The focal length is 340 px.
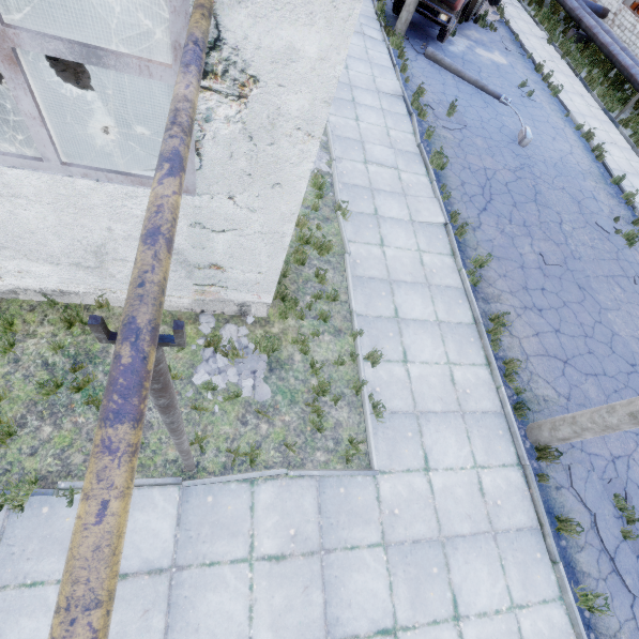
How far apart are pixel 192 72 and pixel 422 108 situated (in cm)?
1196

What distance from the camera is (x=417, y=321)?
7.49 meters

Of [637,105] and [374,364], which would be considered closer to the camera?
[374,364]

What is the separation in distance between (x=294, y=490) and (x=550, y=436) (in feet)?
15.9

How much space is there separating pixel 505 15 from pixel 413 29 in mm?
10042

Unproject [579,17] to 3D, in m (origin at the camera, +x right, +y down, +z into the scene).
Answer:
(15.93, -18.51, 21.17)

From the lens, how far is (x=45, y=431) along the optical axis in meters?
4.70

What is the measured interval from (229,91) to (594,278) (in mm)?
11404

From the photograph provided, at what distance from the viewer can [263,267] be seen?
16.9ft

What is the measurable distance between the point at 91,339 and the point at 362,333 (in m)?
4.65

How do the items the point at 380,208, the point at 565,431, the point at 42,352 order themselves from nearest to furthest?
the point at 42,352, the point at 565,431, the point at 380,208

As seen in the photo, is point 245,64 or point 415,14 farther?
point 415,14

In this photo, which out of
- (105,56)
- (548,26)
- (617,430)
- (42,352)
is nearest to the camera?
(105,56)

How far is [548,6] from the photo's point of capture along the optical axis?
2475 centimetres

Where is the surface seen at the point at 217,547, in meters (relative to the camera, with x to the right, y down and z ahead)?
(-1.38, 3.09, 4.63)

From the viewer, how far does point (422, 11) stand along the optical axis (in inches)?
547

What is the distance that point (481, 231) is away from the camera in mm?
9684

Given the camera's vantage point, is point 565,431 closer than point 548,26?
Yes

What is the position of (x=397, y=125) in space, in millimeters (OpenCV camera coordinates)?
(2533, -6302, 11172)

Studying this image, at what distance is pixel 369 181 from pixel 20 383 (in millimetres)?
8621

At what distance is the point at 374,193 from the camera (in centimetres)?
918

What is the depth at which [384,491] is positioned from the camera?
5587 millimetres

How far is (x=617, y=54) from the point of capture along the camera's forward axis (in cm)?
1894
